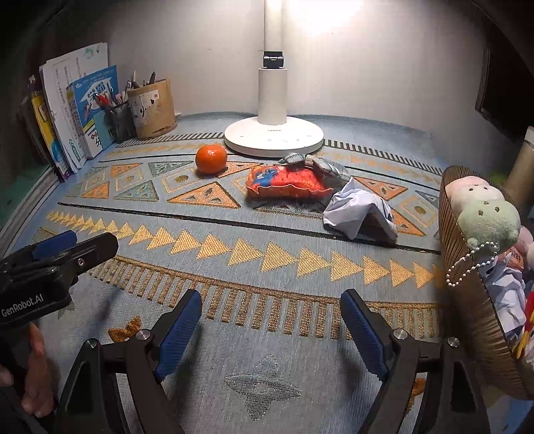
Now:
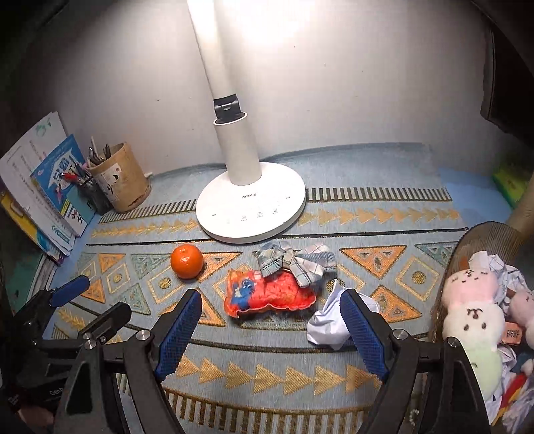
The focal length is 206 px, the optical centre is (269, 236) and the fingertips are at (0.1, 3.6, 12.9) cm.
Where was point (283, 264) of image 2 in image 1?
[306, 160]
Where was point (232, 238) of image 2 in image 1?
[257, 149]
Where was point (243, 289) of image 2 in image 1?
[266, 174]
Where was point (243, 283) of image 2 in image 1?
[267, 170]
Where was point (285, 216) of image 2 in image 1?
[306, 144]
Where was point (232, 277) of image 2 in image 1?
[255, 169]
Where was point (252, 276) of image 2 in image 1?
[276, 167]
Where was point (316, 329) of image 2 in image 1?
[334, 211]
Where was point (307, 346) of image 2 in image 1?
[323, 232]
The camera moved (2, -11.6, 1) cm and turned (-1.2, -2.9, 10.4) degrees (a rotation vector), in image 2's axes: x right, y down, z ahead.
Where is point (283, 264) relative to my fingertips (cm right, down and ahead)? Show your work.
Same point in image 1: (306, 160)
Lens distortion: small
With the camera's turn undone = (306, 160) rotated by (1.2, 2.9, -10.4) degrees = (302, 148)
Shift in y = 148 - 264 = -116 px
Pixels from centre = 148 - 236 = -88 px
Depth = (focal length * move down - pixels from centre * move ahead) / shift = (206 * (-11.6) - (-88) * 1) / (-116) = (-2389.6 - (-88)) / (-116) = -2301.6 / (-116) = 19.8 cm
Right of the camera = (x - centre x) * depth / focal length = (283 - 269) * 19.8 / 206 = 1.3 cm
Down from the camera = (y - centre y) * depth / focal length = (264 - 236) * 19.8 / 206 = 2.7 cm
Offset = (right, down, depth) - fingertips = (1.3, 2.7, 19.8) - (0.1, 3.6, 12.9) = (1.2, -0.9, 6.9) cm
Would closing now pinch that exact spot? no
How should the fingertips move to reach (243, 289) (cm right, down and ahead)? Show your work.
Same point in image 1: (266, 174)
Lens distortion: small
With the camera's turn undone = (266, 174) rotated by (1.2, 2.9, -10.4) degrees = (265, 170)
Shift in y = 170 - 289 = -119 px
Pixels from centre = 170 - 236 = -66 px
Depth = (focal length * move down - pixels from centre * move ahead) / shift = (206 * (-11.6) - (-66) * 1) / (-119) = (-2389.6 - (-66)) / (-119) = -2323.6 / (-119) = 19.5 cm
Right of the camera: about -2.5 cm
Down from the camera: about 5.2 cm
Offset = (right, down, depth) - fingertips = (-2.5, 5.2, 19.5) - (0.1, 3.6, 12.9) = (-2.6, 1.6, 6.6) cm
Would closing now pinch that exact spot? no
